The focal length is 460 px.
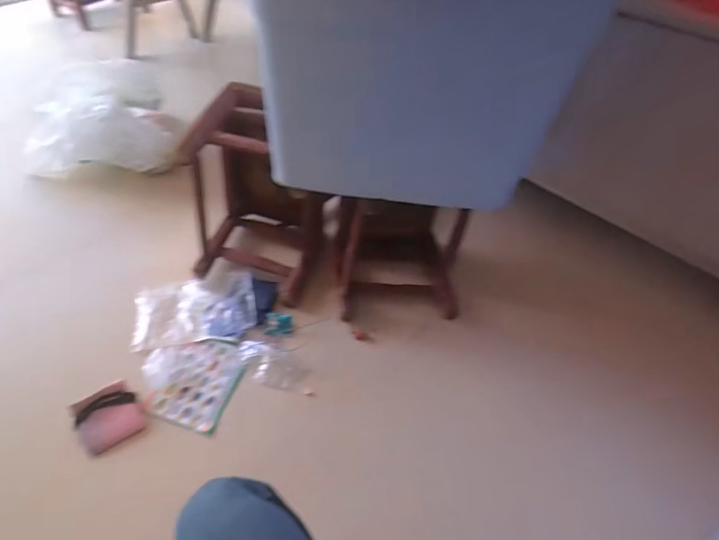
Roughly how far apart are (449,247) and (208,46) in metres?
1.740

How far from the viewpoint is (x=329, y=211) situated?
4.075ft

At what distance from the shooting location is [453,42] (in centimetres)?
77.1

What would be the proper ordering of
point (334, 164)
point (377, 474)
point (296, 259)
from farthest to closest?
1. point (296, 259)
2. point (377, 474)
3. point (334, 164)

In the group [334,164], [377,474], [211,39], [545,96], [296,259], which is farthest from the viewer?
[211,39]

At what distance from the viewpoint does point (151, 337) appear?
1.016 m

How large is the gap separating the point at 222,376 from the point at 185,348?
0.115 meters

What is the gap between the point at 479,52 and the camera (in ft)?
2.469

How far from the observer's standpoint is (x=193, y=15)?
2087 mm

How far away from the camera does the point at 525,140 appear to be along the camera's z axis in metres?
0.738

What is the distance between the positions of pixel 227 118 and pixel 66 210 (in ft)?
2.206

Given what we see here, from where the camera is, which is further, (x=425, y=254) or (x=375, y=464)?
(x=425, y=254)

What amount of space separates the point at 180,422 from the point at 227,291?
33.1cm

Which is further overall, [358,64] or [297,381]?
[297,381]

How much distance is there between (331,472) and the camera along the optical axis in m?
0.919

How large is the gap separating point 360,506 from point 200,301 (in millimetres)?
576

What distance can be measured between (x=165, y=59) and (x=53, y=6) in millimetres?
590

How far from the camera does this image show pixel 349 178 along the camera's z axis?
0.857 m

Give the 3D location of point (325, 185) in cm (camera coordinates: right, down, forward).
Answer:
(-6.4, -15.6, 85.8)

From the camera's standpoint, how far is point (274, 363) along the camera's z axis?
0.996m

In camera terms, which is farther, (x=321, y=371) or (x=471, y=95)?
(x=321, y=371)

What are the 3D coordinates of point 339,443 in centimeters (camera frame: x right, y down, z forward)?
(-4.2, 35.5, 94.9)

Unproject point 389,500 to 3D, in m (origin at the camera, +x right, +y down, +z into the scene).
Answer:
(0.058, 0.455, 0.918)
